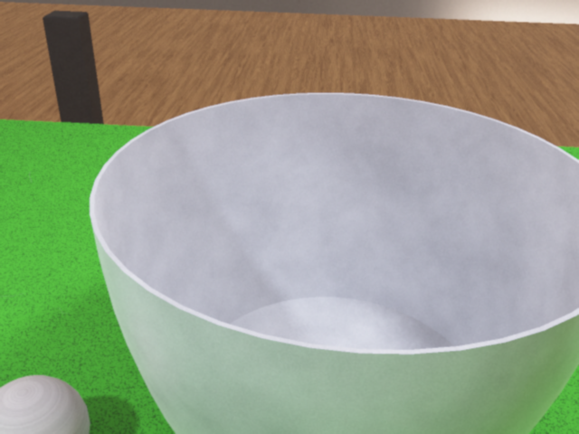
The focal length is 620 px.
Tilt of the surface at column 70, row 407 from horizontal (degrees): 51°
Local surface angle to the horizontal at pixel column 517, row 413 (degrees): 81°
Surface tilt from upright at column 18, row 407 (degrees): 72°
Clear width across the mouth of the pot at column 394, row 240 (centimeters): 25.3 cm
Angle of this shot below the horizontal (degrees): 30°
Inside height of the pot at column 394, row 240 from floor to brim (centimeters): 15.0 cm
